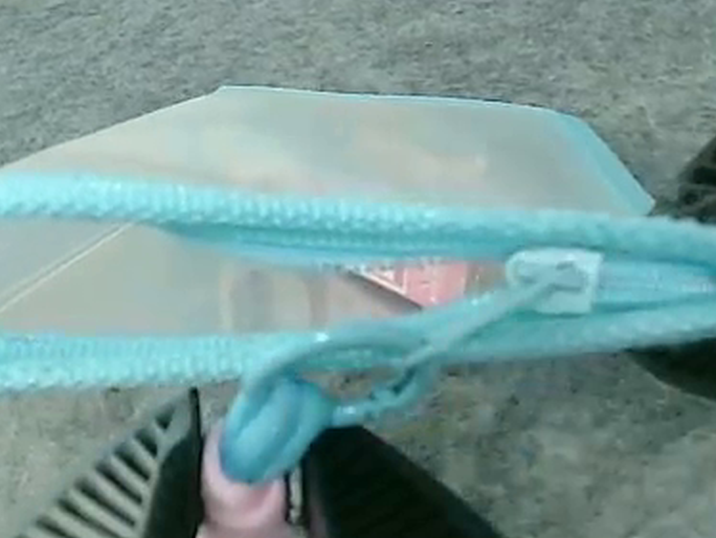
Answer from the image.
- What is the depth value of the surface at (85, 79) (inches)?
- Roughly 14.2 in from the viewpoint.
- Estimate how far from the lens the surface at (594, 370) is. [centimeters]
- The camera is 23.3 cm from the surface at (594, 370).
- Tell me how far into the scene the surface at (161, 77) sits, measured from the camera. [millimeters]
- The camera is 353 mm from the surface at (161, 77).
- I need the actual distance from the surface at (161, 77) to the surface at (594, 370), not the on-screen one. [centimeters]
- It's about 21.5 cm.
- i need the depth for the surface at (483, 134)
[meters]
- Looks like 0.282 m.
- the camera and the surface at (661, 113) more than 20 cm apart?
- yes
